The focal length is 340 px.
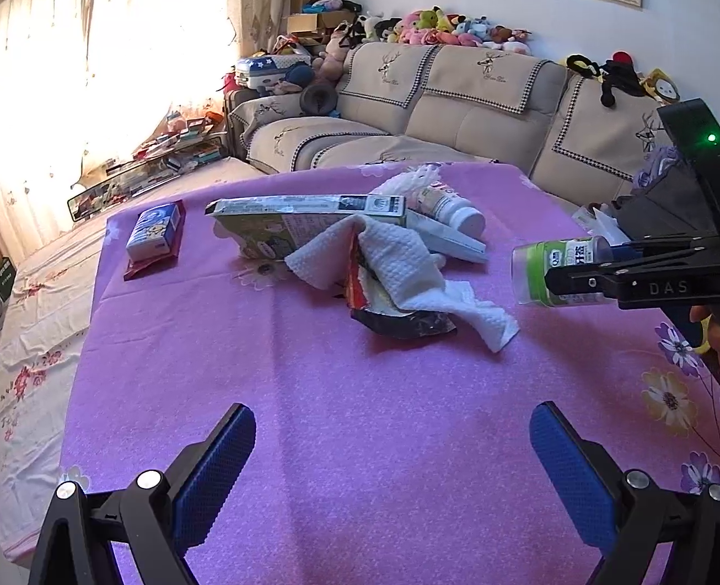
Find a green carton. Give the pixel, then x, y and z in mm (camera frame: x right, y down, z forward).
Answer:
(293, 216), at (-51, -58, 251)

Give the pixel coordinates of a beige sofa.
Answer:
(447,106)

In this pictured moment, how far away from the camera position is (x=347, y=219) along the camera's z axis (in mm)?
238

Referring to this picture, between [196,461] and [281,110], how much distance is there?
216.2cm

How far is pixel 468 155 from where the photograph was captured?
1.325m

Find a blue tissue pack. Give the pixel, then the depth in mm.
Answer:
(155, 233), 322 mm

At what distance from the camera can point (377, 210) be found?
236mm

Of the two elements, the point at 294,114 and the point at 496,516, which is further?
the point at 294,114

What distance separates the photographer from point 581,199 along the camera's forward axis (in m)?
1.044

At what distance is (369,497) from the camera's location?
0.161 metres

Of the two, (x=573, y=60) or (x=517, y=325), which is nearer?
(x=517, y=325)

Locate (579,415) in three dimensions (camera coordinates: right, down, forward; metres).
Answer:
(0.153, 0.085, 0.191)

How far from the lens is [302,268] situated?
0.847ft

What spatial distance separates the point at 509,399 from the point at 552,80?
4.810ft

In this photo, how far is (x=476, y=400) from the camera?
0.207 m

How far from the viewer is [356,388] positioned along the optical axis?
0.710ft

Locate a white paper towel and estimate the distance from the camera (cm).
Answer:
(408, 266), 23.0 cm

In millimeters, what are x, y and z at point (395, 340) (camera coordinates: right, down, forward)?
(26, 35, 247)

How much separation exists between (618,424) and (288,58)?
2492mm

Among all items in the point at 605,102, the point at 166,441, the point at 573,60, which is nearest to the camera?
the point at 166,441

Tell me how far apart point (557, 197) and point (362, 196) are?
119.4 centimetres
